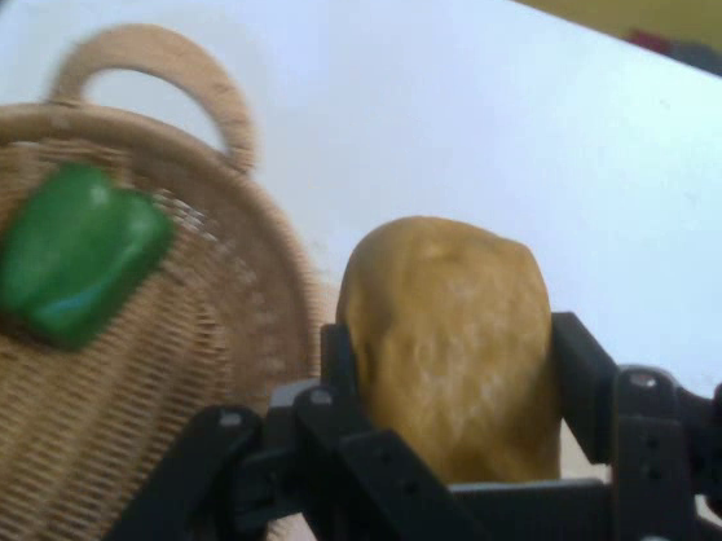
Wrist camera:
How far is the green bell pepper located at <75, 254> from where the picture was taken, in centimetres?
36.6
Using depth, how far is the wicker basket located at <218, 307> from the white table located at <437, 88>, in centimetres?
20.0
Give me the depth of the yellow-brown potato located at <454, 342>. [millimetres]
164
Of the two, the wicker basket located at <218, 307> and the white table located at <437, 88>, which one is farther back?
white table
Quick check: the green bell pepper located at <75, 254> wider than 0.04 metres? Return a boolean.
true
